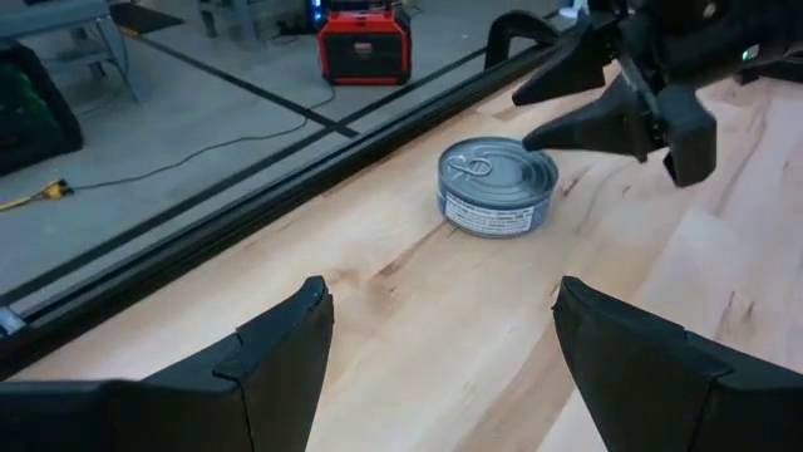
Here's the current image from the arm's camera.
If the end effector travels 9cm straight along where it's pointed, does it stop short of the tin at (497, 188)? Yes
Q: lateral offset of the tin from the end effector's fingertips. Close to 5.4cm right.
